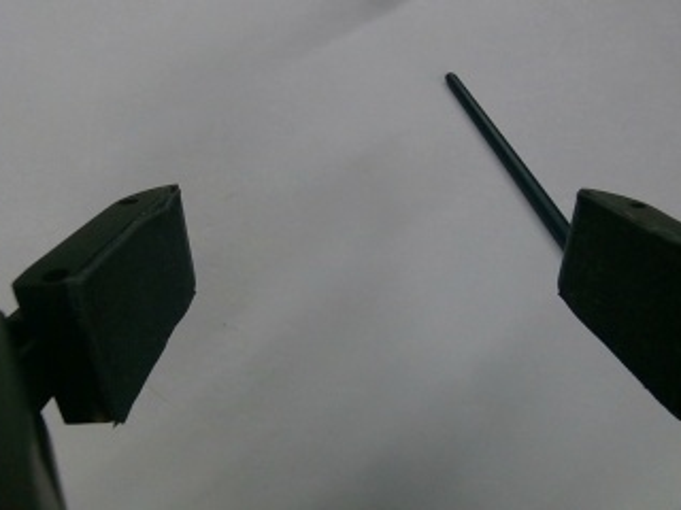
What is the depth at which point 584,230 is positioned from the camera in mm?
92

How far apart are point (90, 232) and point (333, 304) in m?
0.117

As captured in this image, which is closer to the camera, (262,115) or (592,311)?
(592,311)

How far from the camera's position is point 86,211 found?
0.188 metres

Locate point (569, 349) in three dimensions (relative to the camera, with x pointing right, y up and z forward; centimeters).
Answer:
(9.6, -4.0, 19.0)

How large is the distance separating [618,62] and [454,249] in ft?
0.451

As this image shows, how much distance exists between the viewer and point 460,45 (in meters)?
0.225

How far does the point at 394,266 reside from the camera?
193 mm

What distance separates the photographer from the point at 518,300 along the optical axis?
0.635ft

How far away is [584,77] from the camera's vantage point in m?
0.226

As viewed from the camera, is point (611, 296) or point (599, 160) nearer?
point (611, 296)

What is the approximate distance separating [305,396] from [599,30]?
0.233 metres

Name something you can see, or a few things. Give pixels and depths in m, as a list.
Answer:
- pen (505,154): 0.210 m

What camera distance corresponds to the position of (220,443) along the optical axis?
0.170 meters

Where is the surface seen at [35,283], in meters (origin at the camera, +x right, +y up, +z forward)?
(-0.042, -0.004, 0.065)

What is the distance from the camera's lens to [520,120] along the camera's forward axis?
216 mm

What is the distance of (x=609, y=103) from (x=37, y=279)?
249 millimetres

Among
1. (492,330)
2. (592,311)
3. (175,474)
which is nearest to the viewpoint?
(592,311)
